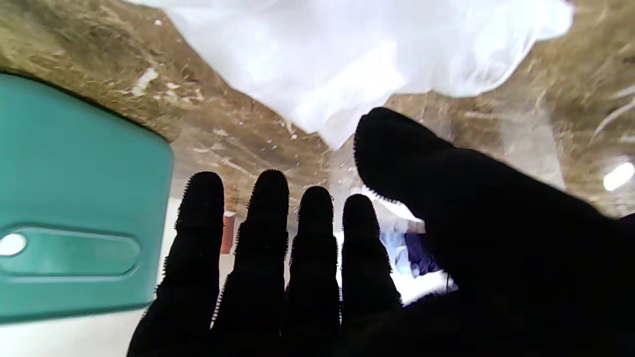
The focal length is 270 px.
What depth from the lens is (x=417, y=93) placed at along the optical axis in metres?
0.172

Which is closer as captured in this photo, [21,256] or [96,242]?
[21,256]

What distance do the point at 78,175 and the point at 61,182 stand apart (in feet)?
0.038

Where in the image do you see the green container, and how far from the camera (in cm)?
[75, 198], 17.6 cm

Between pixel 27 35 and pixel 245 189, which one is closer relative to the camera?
pixel 27 35

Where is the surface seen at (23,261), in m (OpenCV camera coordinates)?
(-0.160, 0.047, 0.149)

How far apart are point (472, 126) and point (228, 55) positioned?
0.595 ft

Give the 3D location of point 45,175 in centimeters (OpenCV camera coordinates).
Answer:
(-16.4, -0.1, 16.6)

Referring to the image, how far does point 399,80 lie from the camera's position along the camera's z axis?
159 millimetres

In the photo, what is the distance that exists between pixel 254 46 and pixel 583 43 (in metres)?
0.166

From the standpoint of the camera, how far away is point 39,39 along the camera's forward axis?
14.4 cm

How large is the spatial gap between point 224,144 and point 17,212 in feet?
0.494

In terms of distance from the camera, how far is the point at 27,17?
0.130 meters

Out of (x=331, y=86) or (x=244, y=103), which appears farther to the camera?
(x=244, y=103)

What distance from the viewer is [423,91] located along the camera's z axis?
0.552ft

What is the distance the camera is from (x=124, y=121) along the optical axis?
0.724 ft

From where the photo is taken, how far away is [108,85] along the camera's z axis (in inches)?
7.15

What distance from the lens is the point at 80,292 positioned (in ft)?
0.555
